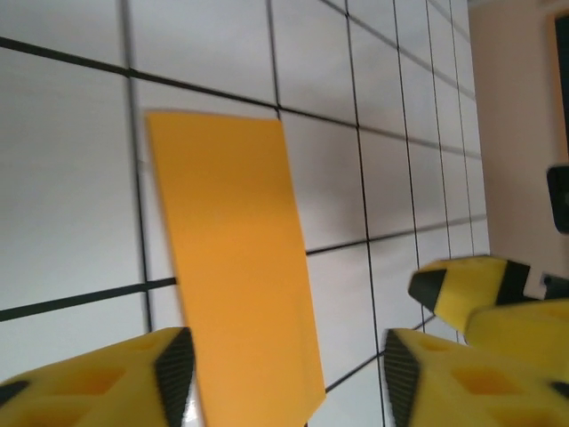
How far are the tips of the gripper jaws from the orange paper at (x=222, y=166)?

Roughly 5.0in

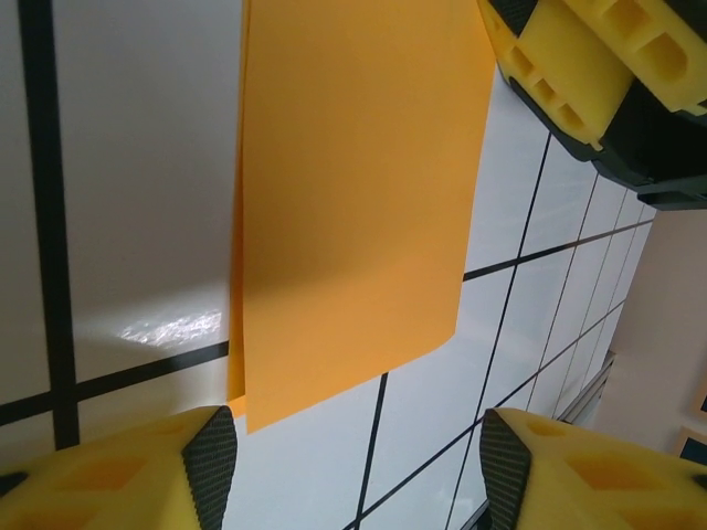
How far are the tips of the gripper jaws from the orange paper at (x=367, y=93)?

Roughly 3.1in

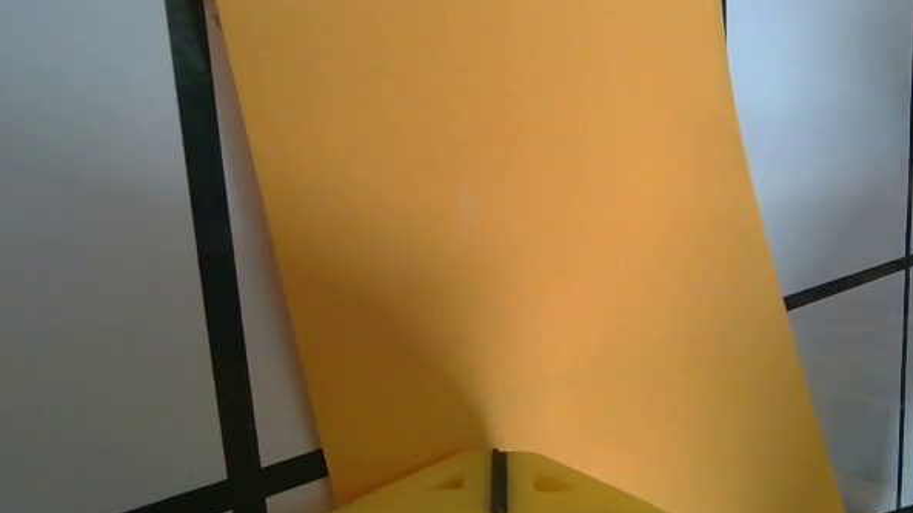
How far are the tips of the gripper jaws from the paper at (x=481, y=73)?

Roughly 2.4in

